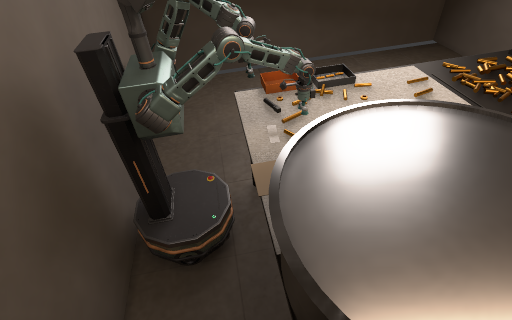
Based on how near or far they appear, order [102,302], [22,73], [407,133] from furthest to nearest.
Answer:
[102,302]
[22,73]
[407,133]

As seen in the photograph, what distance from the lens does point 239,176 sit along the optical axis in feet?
7.226

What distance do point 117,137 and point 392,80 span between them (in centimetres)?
146.0

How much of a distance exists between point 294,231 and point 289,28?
11.018 feet

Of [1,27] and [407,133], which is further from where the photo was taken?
[1,27]

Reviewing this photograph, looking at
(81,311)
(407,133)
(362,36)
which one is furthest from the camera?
(362,36)

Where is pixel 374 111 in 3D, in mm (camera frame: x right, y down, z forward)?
(387, -158, 957)

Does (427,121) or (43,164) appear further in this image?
(43,164)

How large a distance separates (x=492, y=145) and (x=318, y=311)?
653mm

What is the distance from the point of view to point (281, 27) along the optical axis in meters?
3.473

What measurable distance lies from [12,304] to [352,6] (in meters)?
3.900

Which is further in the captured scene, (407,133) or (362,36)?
(362,36)

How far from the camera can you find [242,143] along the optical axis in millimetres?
2507

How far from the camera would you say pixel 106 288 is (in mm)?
1356

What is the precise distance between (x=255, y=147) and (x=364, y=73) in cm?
91.8

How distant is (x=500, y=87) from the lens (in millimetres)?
1512

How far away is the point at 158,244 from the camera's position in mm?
1531

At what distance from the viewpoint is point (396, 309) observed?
498mm

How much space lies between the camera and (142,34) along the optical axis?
3.544 feet

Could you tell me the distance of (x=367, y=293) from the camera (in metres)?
0.521

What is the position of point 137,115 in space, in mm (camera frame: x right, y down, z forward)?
(-407, -153, 1008)

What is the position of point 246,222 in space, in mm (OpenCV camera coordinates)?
(-61, 400, 1877)

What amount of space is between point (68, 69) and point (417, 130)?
1.464 meters
